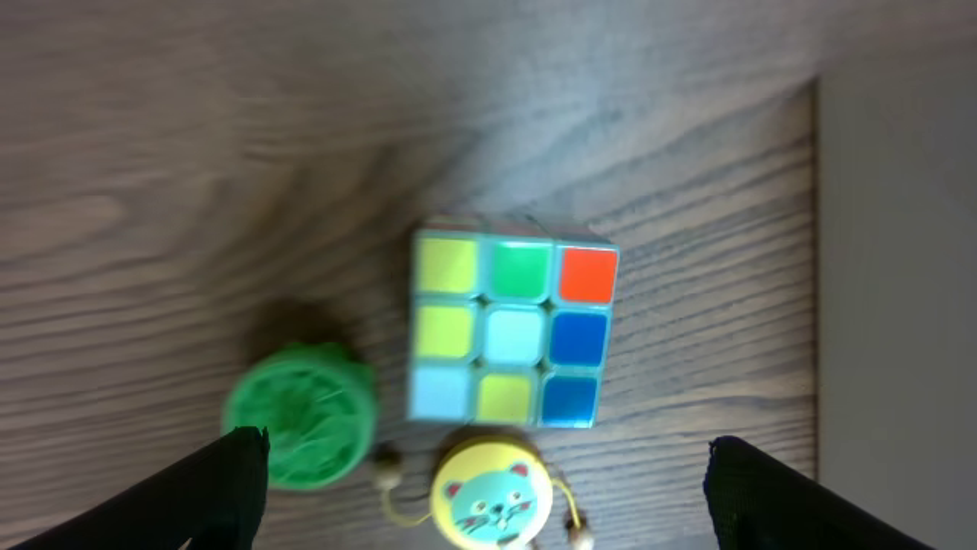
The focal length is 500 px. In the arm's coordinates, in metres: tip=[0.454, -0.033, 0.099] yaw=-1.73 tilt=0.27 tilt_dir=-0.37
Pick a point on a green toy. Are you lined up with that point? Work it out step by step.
Green toy: pixel (303, 396)
Going straight down, the gripper lands at: (478, 363)
Gap right in the picture ~ -0.061 m
Gap up in the picture ~ -0.025 m
Picture right, in the arm's axes = (cos(yaw), sin(yaw)) = (cos(-1.73), sin(-1.73)) = (-0.159, -0.987)
Picture up, in the arm's axes = (-sin(yaw), cos(yaw)) = (0.987, -0.159)
Move = gap right * picture right + gap up * picture up = -0.061 * (-0.159, -0.987) + (-0.025) * (0.987, -0.159) = (-0.015, 0.064) m
New position = tip + move = (0.454, -0.033) + (-0.015, 0.064) = (0.439, 0.031) m
Length of the move = sqrt((-0.015)**2 + 0.064**2) = 0.066 m
Lined up (within 0.02 m)? 0.066 >= 0.02, so no
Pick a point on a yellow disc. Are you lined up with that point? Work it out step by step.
Yellow disc: pixel (493, 483)
Going straight down, the gripper lands at: (478, 363)
Gap right in the picture ~ 0.008 m
Gap up in the picture ~ -0.072 m
Picture right, in the arm's axes = (cos(yaw), sin(yaw)) = (cos(-1.73), sin(-1.73)) = (-0.159, -0.987)
Picture up, in the arm's axes = (-sin(yaw), cos(yaw)) = (0.987, -0.159)
Move = gap right * picture right + gap up * picture up = 0.008 * (-0.159, -0.987) + (-0.072) * (0.987, -0.159) = (-0.072, 0.004) m
New position = tip + move = (0.454, -0.033) + (-0.072, 0.004) = (0.382, -0.029) m
Length of the move = sqrt((-0.072)**2 + 0.004**2) = 0.072 m
Lined up (within 0.02 m)? 0.072 >= 0.02, so no
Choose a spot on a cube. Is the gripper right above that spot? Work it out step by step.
Cube: pixel (513, 272)
Going straight down, the gripper lands at: (478, 363)
Gap right in the picture ~ 0.010 m
Gap up in the picture ~ 0.026 m
Picture right, in the arm's axes = (cos(yaw), sin(yaw)) = (cos(-1.73), sin(-1.73)) = (-0.159, -0.987)
Picture up, in the arm's axes = (-sin(yaw), cos(yaw)) = (0.987, -0.159)
Move = gap right * picture right + gap up * picture up = 0.010 * (-0.159, -0.987) + 0.026 * (0.987, -0.159) = (0.024, -0.014) m
New position = tip + move = (0.454, -0.033) + (0.024, -0.014) = (0.478, -0.047) m
Length of the move = sqrt(0.024**2 + (-0.014)**2) = 0.028 m
Lined up (within 0.02 m)? 0.028 >= 0.02, so no
